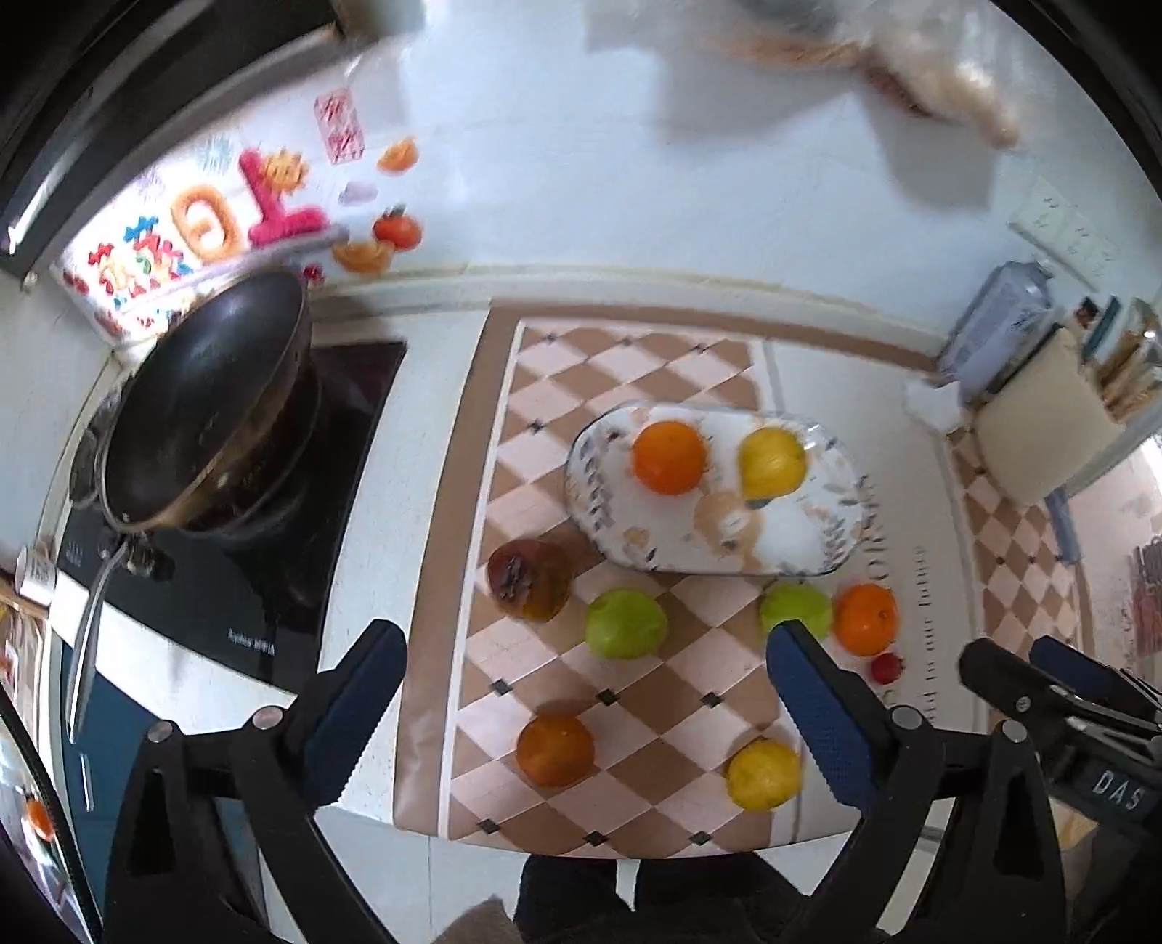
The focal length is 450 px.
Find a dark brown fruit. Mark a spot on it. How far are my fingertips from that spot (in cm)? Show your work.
Where the fingertips would meet: at (582, 609), depth: about 13.1 cm
Dark brown fruit: at (529, 589), depth: about 30.4 cm
Forward = object depth - fingertip depth = 30.4 - 13.1 = 17.3 cm
Right of the fingertips: about -3.8 cm
Down from the fingertips: about 3.2 cm
Distance = sqrt(forward^2 + right^2 + down^2) = sqrt(17.3^2 + (-3.8)^2 + 3.2^2) = 18.0 cm
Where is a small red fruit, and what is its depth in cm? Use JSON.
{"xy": [887, 666], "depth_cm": 30.0}
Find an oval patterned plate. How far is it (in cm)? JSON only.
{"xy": [821, 538], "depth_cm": 36.4}
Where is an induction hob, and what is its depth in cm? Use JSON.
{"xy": [240, 611], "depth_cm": 34.1}
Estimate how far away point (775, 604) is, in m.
0.317
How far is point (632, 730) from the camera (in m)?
0.311
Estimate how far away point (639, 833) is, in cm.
27.2
